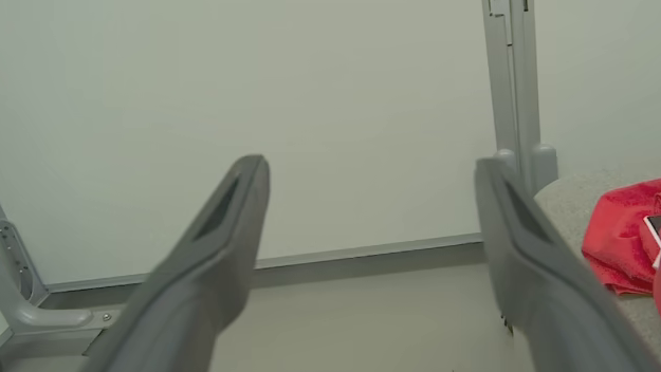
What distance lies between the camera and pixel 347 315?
0.95m

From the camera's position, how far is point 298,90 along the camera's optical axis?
0.86 meters

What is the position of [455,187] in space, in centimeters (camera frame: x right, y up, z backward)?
(21.9, -0.3, -90.8)

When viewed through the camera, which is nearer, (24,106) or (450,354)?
(450,354)

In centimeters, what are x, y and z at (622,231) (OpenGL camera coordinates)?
(22.1, -3.5, -38.8)

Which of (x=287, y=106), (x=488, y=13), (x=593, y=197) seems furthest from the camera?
(x=287, y=106)

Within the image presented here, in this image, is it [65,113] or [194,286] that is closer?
[194,286]

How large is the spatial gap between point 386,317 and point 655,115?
0.56m

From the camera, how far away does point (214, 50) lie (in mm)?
845

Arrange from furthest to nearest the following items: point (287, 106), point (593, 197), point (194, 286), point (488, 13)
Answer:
point (287, 106) > point (488, 13) > point (593, 197) > point (194, 286)

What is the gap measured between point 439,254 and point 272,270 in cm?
35.0

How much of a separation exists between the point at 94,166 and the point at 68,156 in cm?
5.1

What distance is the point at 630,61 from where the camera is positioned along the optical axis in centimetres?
77.2

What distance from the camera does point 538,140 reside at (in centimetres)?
84.9

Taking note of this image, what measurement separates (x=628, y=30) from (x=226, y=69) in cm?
64.0

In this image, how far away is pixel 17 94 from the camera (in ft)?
3.02

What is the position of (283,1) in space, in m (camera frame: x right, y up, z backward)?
(-0.074, 0.290, -0.796)

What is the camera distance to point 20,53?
2.898 feet

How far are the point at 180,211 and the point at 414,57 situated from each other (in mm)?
519

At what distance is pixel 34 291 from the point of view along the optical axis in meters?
1.09

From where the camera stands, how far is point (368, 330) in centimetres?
90.0

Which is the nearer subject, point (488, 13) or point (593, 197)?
point (593, 197)

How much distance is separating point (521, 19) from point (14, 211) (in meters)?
1.00
